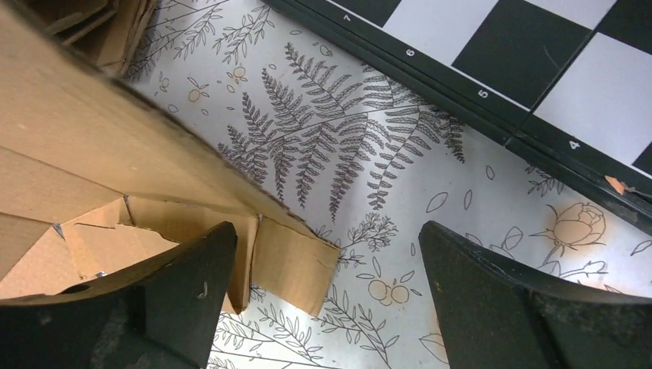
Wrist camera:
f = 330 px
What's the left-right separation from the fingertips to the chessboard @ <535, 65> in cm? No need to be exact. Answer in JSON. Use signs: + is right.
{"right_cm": 8}

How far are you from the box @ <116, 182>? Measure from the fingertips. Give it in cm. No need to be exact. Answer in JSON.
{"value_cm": 11}

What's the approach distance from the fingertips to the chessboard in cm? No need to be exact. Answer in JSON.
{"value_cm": 4}

